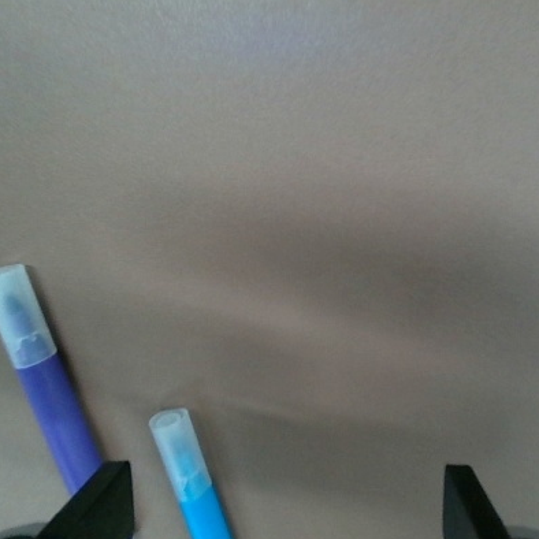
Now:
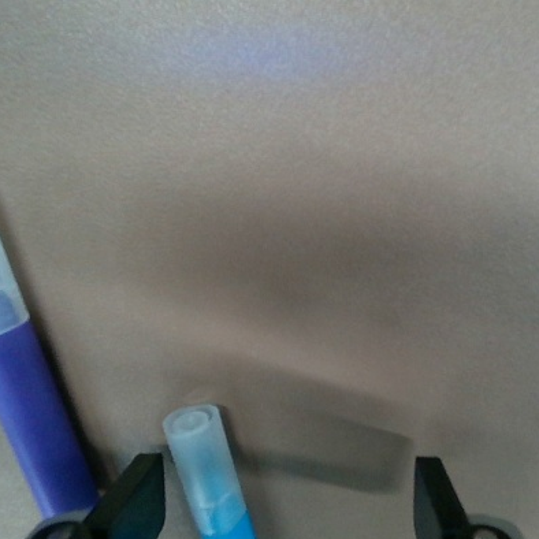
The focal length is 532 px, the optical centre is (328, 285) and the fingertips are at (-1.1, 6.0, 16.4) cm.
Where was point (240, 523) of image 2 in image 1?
[206, 491]
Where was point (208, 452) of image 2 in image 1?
[180, 441]
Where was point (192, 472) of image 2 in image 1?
[169, 455]
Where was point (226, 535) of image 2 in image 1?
[196, 500]
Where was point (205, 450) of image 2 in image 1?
[178, 440]
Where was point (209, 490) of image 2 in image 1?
[183, 468]
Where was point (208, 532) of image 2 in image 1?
[182, 499]
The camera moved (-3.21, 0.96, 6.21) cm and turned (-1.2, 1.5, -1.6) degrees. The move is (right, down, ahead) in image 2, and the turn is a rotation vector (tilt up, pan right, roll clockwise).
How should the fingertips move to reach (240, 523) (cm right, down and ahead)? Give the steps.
Same point in image 1: (206, 491)
Lens distortion: small
Corrected for the turn = (206, 491) rotated by (1.2, -1.5, 1.6) degrees = (187, 476)
Disparity in x = 187 - 240 = -53 px
Pixels from centre = 187 - 328 = -141 px
Depth = (focal length * move right - pixels from centre * move ahead) / disparity = (532 * (-3.21) - (-141) * 6.21) / (-53) = (-1707.72 - (-875.61)) / (-53) = -832.11 / (-53) = 15.7 cm
Right of the camera = (x - centre x) * depth / focal length = (240 - 328) * 15.7 / 532 = -2.6 cm
Down from the camera = (y - centre y) * depth / focal length = (523 - 285) * 15.7 / 532 = 7.0 cm
Offset = (right, down, depth) - fingertips = (-2.6, 7.0, 15.7) - (-1.1, 6.0, 16.4) = (-1.5, 1.0, -0.7) cm
Between the fingers? maybe
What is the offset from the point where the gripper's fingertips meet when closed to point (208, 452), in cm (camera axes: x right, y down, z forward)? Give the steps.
Same point in image 1: (180, 441)
Lens distortion: small
Corrected for the turn = (180, 441) rotated by (1.2, -1.5, 1.6) degrees = (162, 426)
Disparity in x = 162 - 208 = -46 px
Pixels from centre = 162 - 328 = -166 px
Depth = (focal length * move right - pixels from centre * move ahead) / disparity = (532 * (-3.21) - (-166) * 6.21) / (-46) = (-1707.72 - (-1030.86)) / (-46) = -676.86 / (-46) = 14.7 cm
Right of the camera = (x - centre x) * depth / focal length = (208 - 328) * 14.7 / 532 = -3.3 cm
Down from the camera = (y - centre y) * depth / focal length = (452 - 285) * 14.7 / 532 = 4.6 cm
Offset = (right, down, depth) - fingertips = (-3.3, 4.6, 14.7) - (-1.1, 6.0, 16.4) = (-2.2, -1.4, -1.7) cm
Between the fingers? maybe
